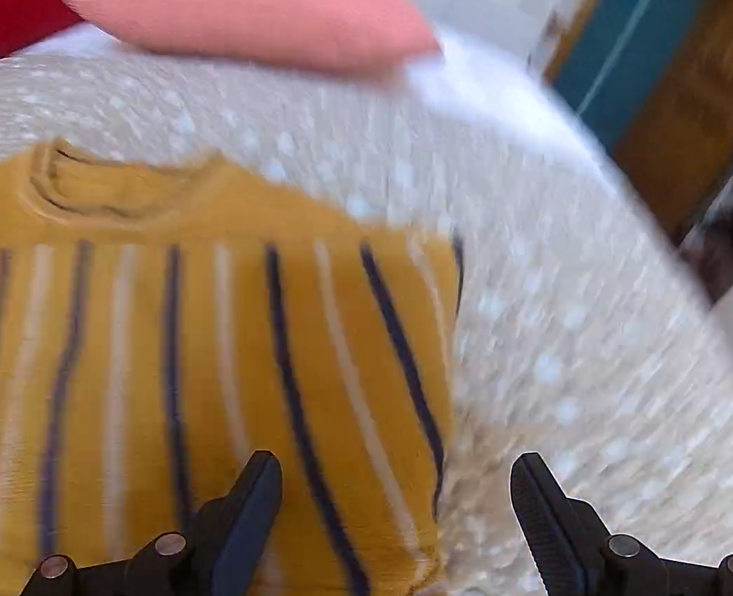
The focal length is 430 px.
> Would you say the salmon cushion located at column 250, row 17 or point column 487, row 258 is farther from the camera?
the salmon cushion located at column 250, row 17
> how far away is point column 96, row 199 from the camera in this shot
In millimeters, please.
I'd estimate 177 mm.
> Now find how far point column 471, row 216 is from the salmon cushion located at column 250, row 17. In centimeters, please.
Straight line: 28.5 cm.
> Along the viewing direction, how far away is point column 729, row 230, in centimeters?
That's 147.0 cm.
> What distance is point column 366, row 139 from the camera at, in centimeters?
Estimated at 28.9 cm.
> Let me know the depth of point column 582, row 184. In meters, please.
Its depth is about 0.352 m.
